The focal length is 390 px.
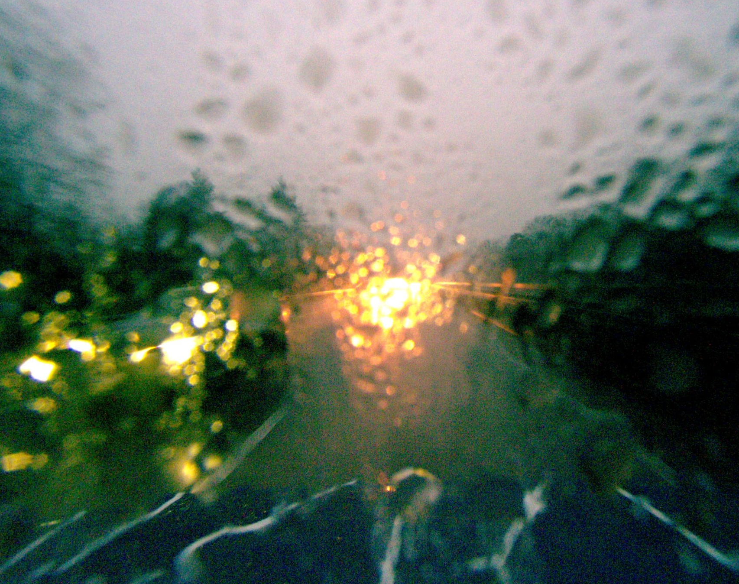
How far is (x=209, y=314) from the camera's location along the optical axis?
7.24 metres

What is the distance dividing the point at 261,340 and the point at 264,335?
0.37ft

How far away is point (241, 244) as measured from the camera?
62.1 meters

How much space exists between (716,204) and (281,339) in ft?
161

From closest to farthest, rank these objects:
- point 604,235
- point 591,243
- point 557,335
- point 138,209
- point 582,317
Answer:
point 582,317 < point 557,335 < point 138,209 < point 604,235 < point 591,243

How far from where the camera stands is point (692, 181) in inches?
1782

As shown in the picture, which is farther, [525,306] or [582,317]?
[525,306]

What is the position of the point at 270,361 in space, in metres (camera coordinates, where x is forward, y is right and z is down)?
(7.87, -1.85, 1.33)

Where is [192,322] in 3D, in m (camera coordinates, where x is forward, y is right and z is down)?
(6.47, -2.70, 0.47)

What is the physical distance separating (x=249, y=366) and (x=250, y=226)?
61459 millimetres

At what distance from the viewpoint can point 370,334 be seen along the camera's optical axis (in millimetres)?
7651

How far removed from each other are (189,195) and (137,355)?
62.6 meters

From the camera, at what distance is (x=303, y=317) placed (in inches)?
795

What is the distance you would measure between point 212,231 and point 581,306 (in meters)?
27.5

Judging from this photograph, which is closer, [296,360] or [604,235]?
[296,360]

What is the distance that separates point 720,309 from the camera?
14.8 feet

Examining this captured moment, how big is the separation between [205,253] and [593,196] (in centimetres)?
5822

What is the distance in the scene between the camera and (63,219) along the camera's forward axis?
37455 millimetres

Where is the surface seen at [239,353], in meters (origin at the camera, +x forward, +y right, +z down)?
(6.55, -2.01, 0.96)

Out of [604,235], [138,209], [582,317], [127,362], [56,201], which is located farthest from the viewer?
[604,235]

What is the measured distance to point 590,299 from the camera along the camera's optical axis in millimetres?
8212

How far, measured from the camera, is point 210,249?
32.3 meters

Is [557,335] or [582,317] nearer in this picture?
[582,317]
